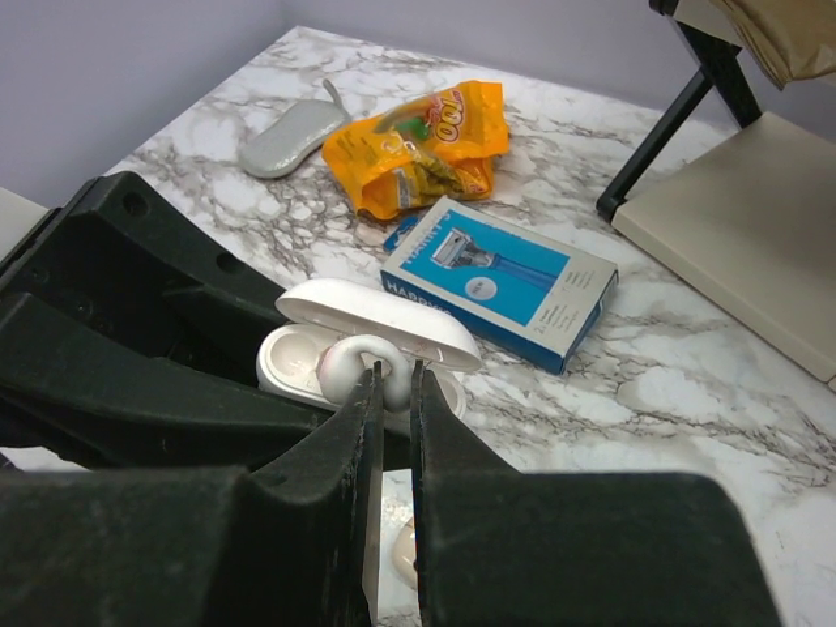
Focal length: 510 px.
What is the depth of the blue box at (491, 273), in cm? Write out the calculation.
Actual size ≈ 21.1 cm
Edges: (400, 228), (593, 323)
Size in the image = √((593 - 400)² + (323 - 228)²) = 215 px
Distance = focal length · actual size / size in the image = 510 · 21.1 / 215 = 50.1 cm
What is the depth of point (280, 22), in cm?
86.2
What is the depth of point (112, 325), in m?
0.156
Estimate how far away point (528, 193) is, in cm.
57.0
